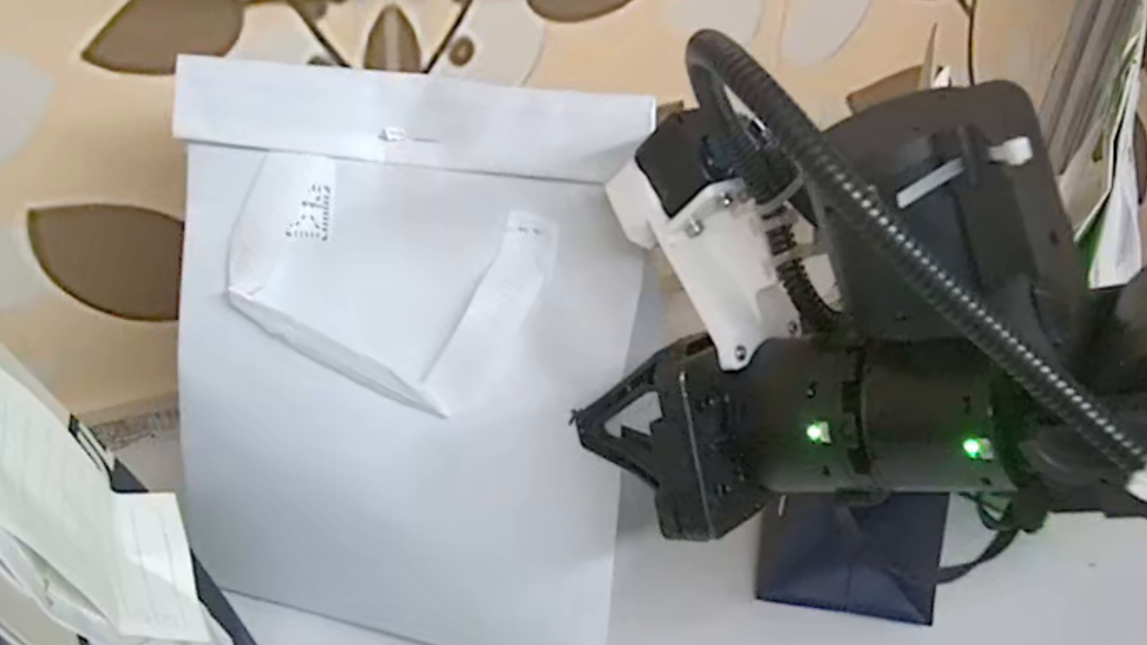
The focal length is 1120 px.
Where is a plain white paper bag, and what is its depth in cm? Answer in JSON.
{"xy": [404, 485], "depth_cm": 56.8}
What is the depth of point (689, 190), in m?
0.44
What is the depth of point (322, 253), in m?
0.53
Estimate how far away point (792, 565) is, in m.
0.61
